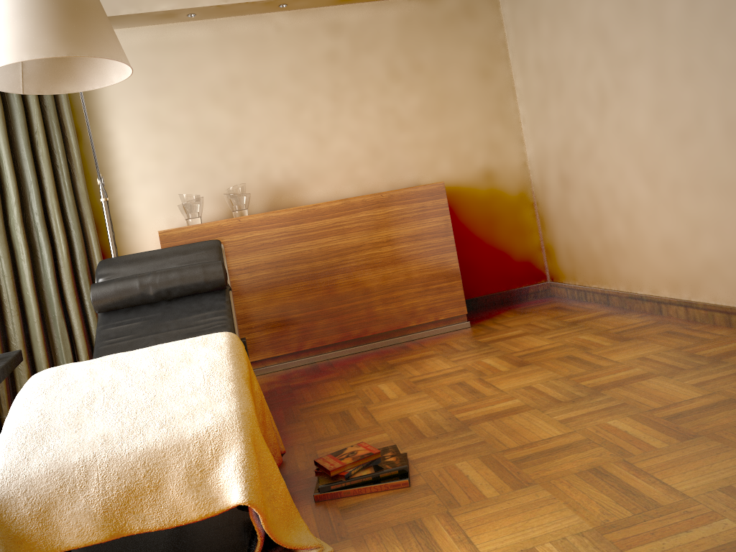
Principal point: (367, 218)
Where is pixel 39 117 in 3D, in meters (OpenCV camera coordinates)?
(-1.78, -0.55, 3.44)

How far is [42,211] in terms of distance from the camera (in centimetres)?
338

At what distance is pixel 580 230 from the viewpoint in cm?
393

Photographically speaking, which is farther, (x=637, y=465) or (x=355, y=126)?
(x=355, y=126)

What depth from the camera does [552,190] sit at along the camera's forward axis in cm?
417

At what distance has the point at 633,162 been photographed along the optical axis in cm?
331

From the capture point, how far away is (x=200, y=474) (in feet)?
4.77

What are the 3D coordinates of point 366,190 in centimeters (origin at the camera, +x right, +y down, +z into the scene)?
(-1, -19, 418)

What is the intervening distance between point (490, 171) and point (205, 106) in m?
1.94

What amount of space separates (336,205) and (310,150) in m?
0.59

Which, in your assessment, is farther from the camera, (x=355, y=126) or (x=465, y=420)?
(x=355, y=126)

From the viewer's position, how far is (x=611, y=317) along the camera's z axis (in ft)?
11.3

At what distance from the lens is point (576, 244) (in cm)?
400

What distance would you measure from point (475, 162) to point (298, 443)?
8.32 feet

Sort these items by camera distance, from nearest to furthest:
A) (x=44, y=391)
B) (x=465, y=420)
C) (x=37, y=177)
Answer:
(x=44, y=391) → (x=465, y=420) → (x=37, y=177)

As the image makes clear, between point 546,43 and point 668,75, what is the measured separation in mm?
1097

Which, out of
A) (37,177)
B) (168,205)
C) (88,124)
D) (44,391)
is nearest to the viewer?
(44,391)

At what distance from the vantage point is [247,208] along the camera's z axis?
3720mm

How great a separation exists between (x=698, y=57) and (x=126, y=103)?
10.2 ft

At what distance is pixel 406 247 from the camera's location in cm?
376

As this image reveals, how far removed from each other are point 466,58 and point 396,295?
1.73m

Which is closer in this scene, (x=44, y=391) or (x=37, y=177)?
(x=44, y=391)

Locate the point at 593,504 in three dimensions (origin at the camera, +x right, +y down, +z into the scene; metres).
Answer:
(0.55, 0.69, 1.55)
